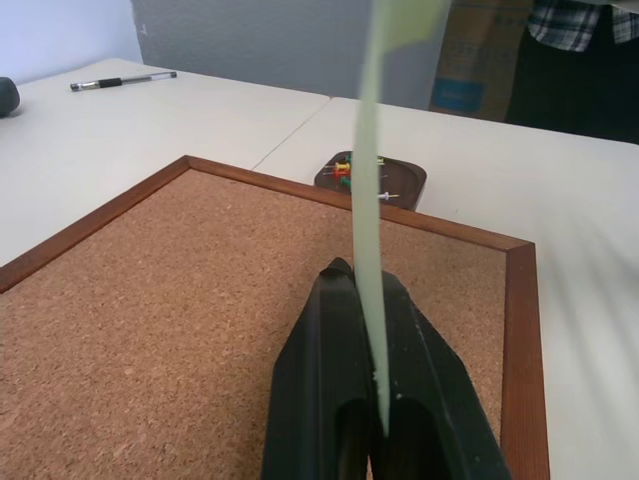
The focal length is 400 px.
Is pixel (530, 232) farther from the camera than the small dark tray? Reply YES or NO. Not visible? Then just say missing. NO
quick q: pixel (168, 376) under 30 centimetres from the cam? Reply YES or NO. YES
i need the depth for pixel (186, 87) 56.6 centimetres
